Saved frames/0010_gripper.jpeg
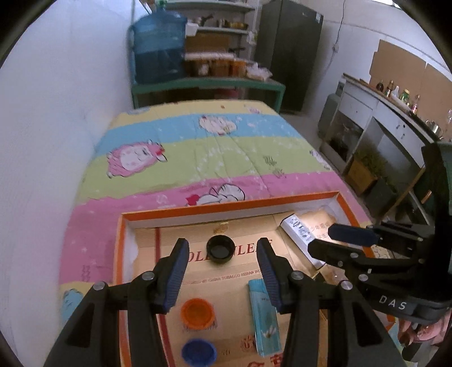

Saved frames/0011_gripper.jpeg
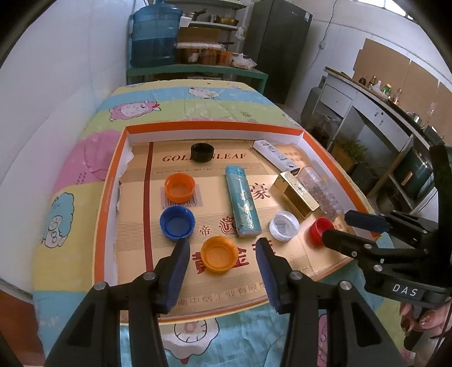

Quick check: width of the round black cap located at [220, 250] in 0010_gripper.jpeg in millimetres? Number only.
30

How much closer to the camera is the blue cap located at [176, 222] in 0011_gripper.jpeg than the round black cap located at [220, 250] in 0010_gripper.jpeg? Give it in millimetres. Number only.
37

